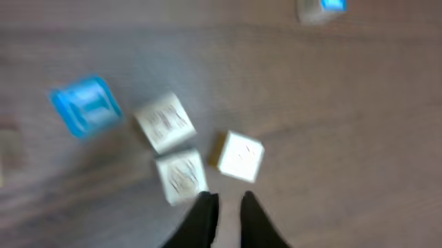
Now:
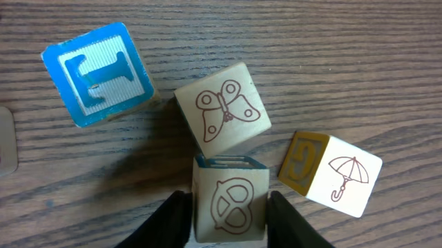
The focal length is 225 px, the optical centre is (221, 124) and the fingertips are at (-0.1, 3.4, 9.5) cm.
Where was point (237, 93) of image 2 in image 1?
[172, 112]
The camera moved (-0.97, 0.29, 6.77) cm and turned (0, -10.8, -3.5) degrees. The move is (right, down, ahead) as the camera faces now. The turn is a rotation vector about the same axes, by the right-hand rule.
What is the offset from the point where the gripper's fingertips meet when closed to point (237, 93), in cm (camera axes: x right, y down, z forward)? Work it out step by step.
In image 1: (172, 112)
Lens distortion: small
Without the rotation = (172, 112) rotated by (0, 10.8, 3.5) degrees = (216, 111)
Shift in x = 216 − 237 = -21 px
Pixels from centre = 216 − 221 = -5 px
Depth = (focal length × move right − pixels from centre × move ahead) ÷ shift = (225 × (-0.97) − (-5) × 6.77) ÷ (-21) = (-218.25 − (-33.85)) ÷ (-21) = -184.4 ÷ (-21) = 8.8 cm
Right of the camera = (x − centre x) × depth ÷ focal length = (237 − 221) × 8.8 ÷ 225 = 0.6 cm
Down from the camera = (y − centre y) × depth ÷ focal length = (93 − 124) × 8.8 ÷ 225 = -1.2 cm
From the fingertips = (right, down, depth) − fingertips = (0.6, -1.2, 8.8) − (-0.1, 3.4, 9.5) = (0.7, -4.6, -0.7) cm
Is that point where the fingertips would close? no
